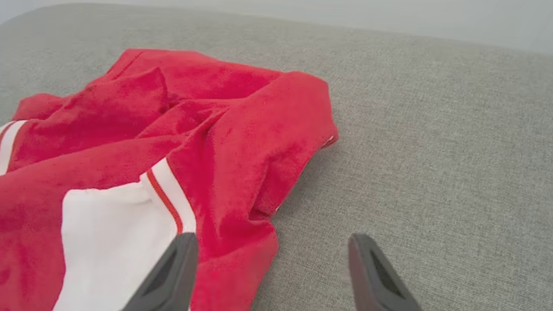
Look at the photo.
Please report how much more distance separates the camera from the spot at pixel (401, 154) than from the spot at pixel (100, 263). I need it in m.
=> 0.047 meters
How far do you reckon the spot at pixel (464, 250) is from the spot at pixel (229, 186)? I need it in m.
=> 0.127 meters
How far is the spot at pixel (488, 280) to the spot at pixel (401, 154)? I need it in m.
=> 0.093 meters
What depth would a depth sensor at the camera report for the spot at pixel (464, 250)? I need it in m.
=> 0.198 meters
Is the gap between the camera and the spot at pixel (488, 280) smaller than 0.096 meters? Reply YES or NO.
=> NO
Please tell me the depth of the spot at pixel (36, 296) as seen from the camera. I need it in m.
=> 0.207 meters
